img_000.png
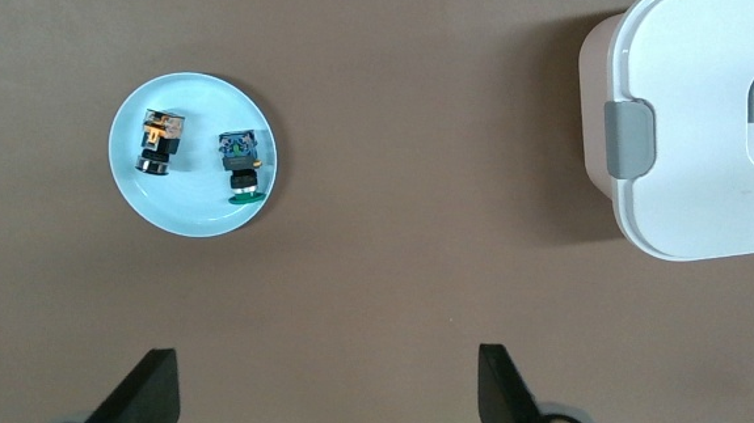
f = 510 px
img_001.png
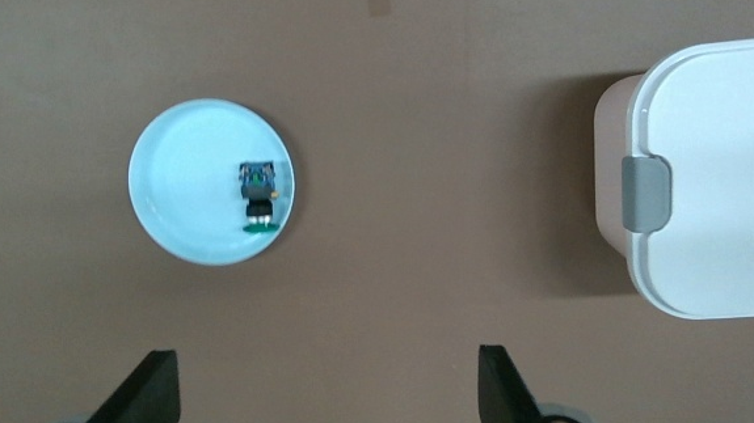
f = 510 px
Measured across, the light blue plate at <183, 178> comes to 7.3 inches.
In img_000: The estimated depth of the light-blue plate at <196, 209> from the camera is 23.0 inches.
